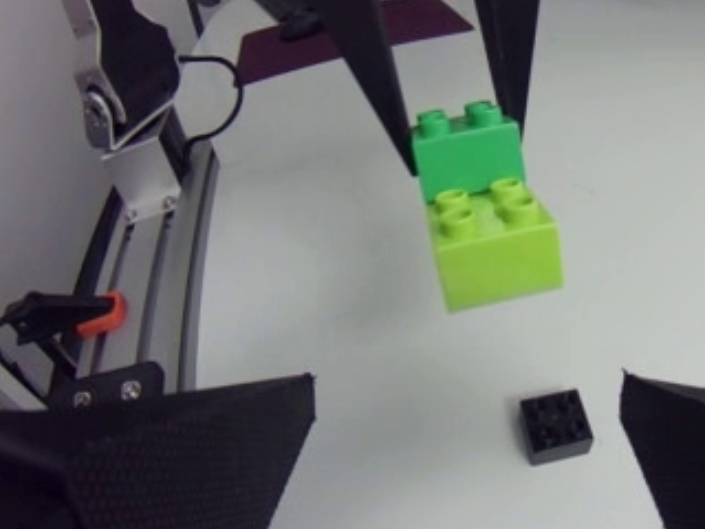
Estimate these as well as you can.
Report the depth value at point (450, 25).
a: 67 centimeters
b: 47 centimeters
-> a
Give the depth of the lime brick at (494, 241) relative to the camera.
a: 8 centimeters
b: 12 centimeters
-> b
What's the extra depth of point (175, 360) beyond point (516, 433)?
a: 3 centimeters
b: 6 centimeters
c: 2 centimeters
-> b
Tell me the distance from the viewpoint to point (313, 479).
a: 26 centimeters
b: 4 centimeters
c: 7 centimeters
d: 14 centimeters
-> a
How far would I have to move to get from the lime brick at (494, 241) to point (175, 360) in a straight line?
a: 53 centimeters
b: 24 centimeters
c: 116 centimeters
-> b
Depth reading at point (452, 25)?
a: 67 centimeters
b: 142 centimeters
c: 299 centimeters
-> a
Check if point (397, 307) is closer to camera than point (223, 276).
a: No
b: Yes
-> b
